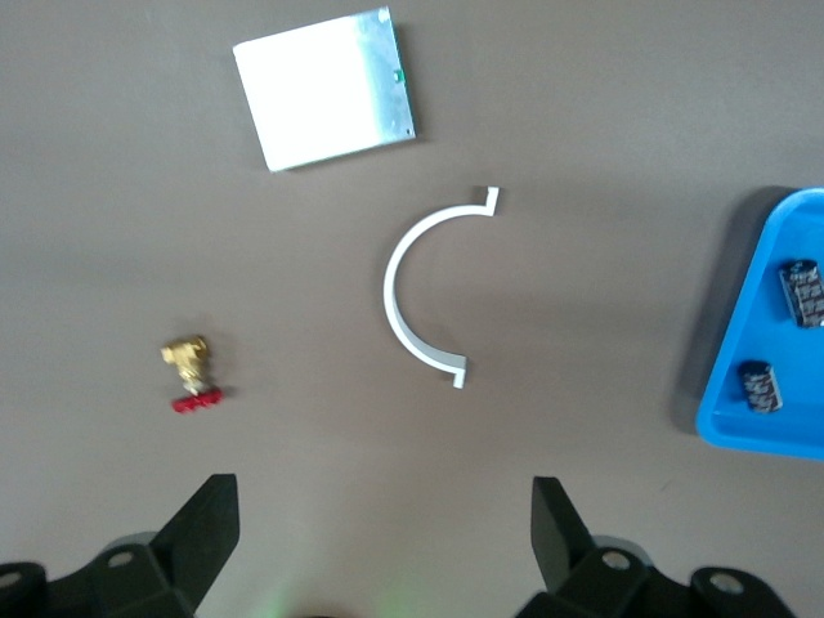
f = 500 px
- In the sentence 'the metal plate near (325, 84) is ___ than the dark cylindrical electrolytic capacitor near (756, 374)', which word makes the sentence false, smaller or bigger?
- Smaller
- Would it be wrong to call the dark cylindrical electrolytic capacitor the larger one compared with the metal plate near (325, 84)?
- Yes
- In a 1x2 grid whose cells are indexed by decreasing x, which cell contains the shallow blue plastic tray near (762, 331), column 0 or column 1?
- Column 0
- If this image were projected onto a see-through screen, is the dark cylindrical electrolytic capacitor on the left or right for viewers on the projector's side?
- Right
